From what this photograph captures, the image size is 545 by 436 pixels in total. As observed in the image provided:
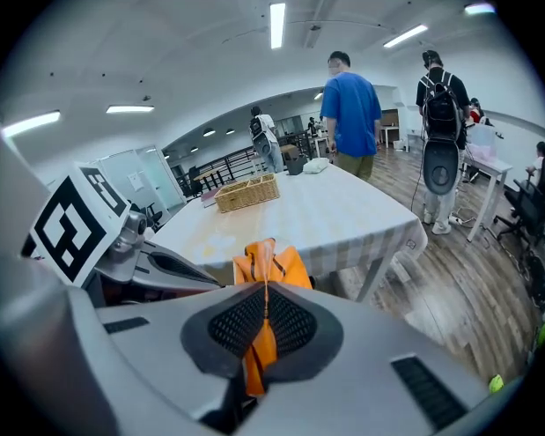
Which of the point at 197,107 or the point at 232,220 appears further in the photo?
the point at 197,107

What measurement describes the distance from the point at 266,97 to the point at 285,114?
1.951 metres

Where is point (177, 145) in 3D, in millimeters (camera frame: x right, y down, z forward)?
(-3539, -2704, 3971)

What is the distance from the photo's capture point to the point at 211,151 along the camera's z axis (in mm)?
4413

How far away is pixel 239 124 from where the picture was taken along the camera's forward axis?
3996 mm

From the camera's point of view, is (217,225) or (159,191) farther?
(159,191)

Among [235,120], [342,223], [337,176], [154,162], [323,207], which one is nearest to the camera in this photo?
[342,223]

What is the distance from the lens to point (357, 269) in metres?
0.865

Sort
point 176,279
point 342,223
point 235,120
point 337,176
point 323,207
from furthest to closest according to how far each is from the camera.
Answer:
point 235,120, point 337,176, point 323,207, point 342,223, point 176,279

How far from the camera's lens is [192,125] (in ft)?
9.530

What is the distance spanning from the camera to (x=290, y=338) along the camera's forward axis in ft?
0.238

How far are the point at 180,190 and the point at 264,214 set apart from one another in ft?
14.697

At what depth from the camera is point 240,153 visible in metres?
3.740

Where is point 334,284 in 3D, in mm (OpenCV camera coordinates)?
(433, 469, 831)

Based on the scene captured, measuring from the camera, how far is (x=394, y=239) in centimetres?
27.9

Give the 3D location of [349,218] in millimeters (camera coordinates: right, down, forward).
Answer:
(215, 0, 346)

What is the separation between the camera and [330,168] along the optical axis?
755 mm

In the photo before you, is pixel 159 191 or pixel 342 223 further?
pixel 159 191

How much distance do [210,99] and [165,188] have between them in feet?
9.579

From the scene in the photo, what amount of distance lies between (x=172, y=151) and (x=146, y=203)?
99.04 inches

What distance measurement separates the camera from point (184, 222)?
0.686 metres

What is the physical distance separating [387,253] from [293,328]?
387 millimetres

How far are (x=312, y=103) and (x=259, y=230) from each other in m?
5.907
